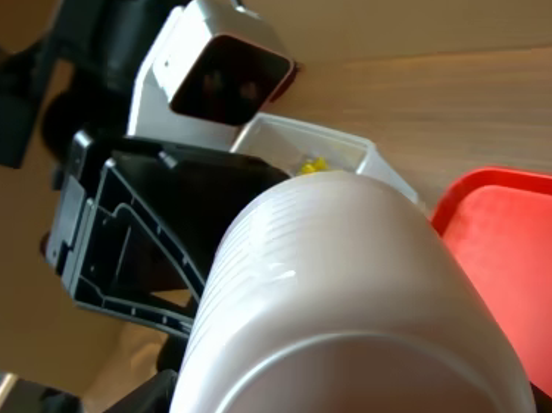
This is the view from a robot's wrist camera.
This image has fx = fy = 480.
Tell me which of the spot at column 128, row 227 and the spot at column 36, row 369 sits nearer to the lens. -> the spot at column 128, row 227
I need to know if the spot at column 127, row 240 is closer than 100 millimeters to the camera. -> no
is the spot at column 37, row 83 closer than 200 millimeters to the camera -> no
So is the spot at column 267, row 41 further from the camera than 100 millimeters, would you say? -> yes
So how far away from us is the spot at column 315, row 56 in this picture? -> 842 millimeters
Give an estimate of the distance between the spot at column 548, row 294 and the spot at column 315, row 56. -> 610 millimeters
